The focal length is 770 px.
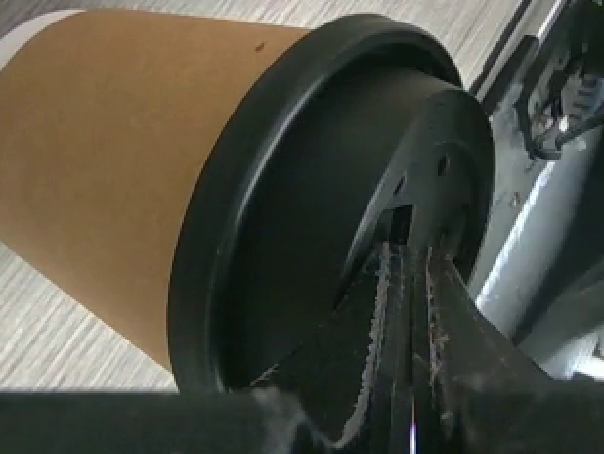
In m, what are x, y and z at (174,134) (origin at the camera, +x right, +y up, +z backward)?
(-0.021, 0.016, -0.134)

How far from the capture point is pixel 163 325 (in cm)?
13.4

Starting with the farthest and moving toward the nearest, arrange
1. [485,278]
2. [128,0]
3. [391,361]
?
[485,278] → [128,0] → [391,361]

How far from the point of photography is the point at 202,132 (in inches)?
5.13

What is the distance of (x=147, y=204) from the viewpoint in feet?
0.439

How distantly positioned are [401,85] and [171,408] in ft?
0.358

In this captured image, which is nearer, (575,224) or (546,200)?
(575,224)

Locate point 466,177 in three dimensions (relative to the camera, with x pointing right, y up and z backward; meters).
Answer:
(0.035, 0.010, -0.160)

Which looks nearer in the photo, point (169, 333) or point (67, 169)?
point (169, 333)

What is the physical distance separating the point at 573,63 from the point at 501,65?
8.9cm

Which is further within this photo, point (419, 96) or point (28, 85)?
point (28, 85)

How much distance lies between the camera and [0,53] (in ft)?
0.587

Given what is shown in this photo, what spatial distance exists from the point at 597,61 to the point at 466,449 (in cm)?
49.7

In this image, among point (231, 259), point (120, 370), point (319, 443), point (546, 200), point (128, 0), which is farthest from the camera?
point (546, 200)

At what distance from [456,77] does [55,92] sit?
82 mm

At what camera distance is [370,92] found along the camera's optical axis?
13.3cm

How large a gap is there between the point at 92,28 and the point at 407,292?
98 millimetres

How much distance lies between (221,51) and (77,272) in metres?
0.051

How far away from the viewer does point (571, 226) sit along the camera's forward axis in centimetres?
14.9

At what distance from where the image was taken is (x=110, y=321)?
15.6cm

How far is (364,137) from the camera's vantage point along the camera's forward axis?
0.412 feet

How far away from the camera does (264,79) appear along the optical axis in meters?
0.128

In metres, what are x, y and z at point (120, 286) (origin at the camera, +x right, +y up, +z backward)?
(-0.031, -0.010, -0.142)
